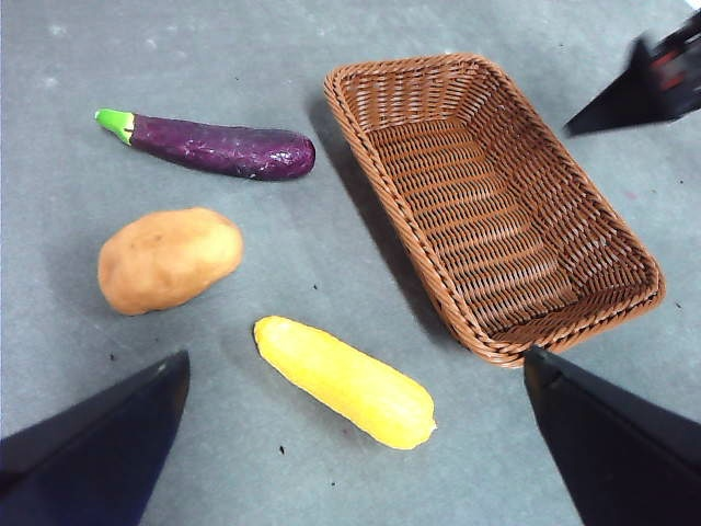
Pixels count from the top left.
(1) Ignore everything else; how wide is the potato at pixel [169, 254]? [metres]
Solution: 0.060 metres.
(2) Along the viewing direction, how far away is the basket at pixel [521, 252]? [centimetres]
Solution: 44.7 centimetres.
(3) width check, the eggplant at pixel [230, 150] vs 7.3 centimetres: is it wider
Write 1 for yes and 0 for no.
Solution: 0
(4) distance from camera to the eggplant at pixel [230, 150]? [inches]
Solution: 15.9 inches.
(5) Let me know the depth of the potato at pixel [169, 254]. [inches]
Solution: 12.3 inches.
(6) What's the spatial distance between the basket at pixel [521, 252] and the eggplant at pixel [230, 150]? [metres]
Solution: 0.267 metres.
